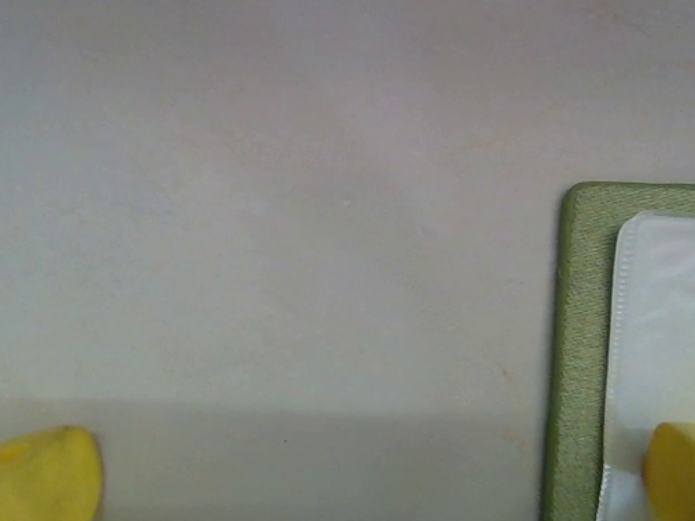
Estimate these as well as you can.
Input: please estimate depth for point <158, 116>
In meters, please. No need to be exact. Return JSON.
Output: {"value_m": 0.09}
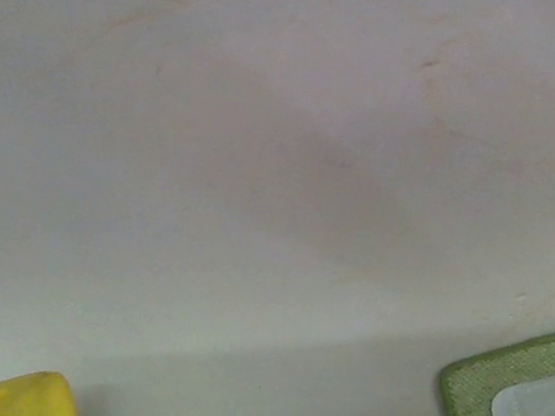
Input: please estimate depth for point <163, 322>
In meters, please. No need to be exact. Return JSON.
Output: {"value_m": 0.11}
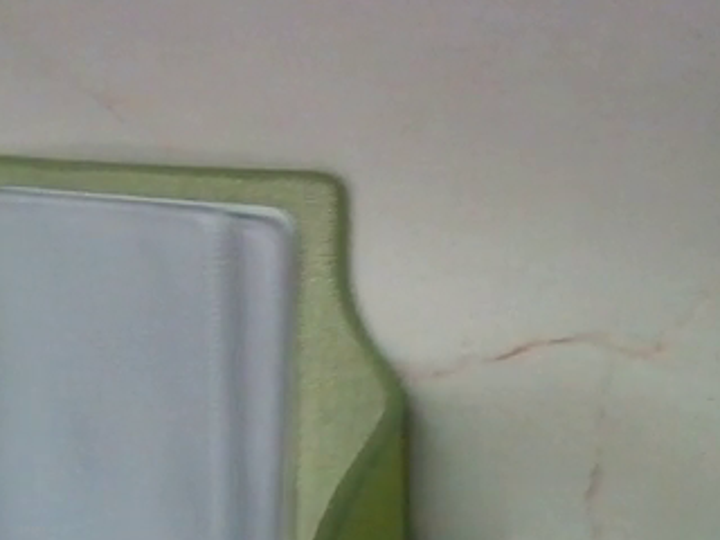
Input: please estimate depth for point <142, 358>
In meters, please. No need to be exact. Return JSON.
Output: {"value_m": 0.15}
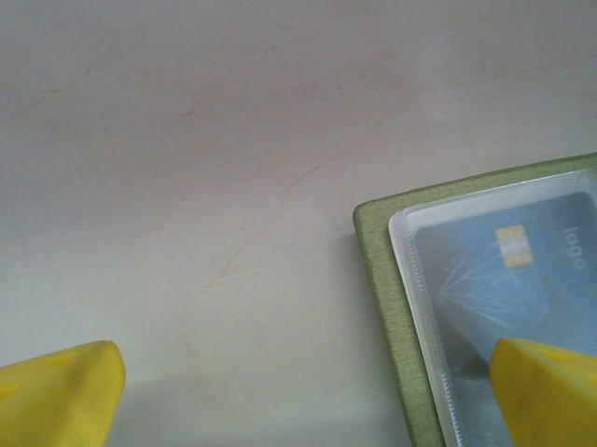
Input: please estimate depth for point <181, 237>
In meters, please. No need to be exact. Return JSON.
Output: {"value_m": 0.12}
